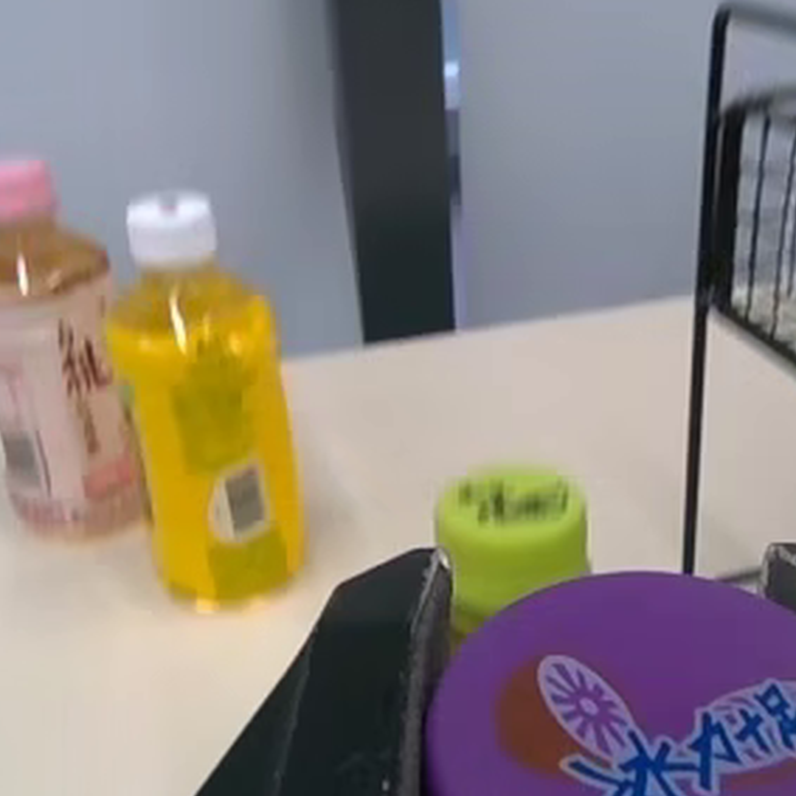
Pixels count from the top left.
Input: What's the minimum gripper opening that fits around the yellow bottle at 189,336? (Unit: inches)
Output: Probably around 2.1 in.
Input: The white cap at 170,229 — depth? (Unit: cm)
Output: Approximately 36.9 cm.
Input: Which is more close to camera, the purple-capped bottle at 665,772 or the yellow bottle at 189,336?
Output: The purple-capped bottle, it seems.
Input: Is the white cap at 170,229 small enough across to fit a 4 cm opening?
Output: Yes.
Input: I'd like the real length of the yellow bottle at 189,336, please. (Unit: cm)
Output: around 15.2 cm
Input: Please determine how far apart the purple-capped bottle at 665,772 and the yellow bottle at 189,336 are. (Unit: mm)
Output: That's roughly 339 mm.
